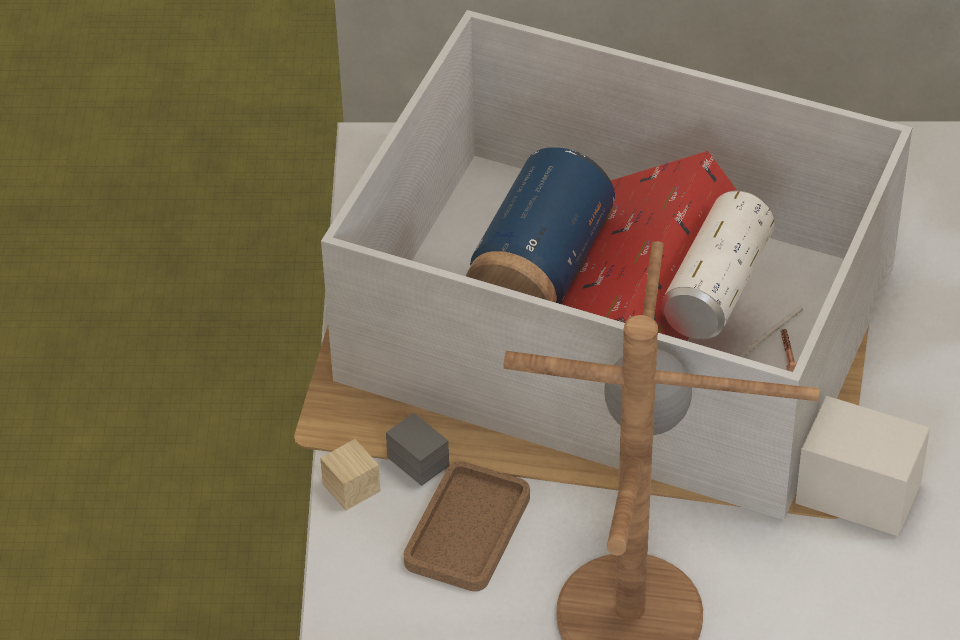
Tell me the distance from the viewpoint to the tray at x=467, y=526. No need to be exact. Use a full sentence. From where the picture was taken, the tray at x=467, y=526 is about 2.2 m away.
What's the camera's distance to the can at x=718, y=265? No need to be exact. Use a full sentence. In this image, the depth of the can at x=718, y=265 is roughly 2.2 m.
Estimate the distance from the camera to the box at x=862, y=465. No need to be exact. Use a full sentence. Seen from the camera, the box at x=862, y=465 lies at a depth of 2.1 m.
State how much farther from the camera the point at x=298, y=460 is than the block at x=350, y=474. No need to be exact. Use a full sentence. Taking the block at x=350, y=474 as the reference, the point at x=298, y=460 is farther away by 1.3 m.
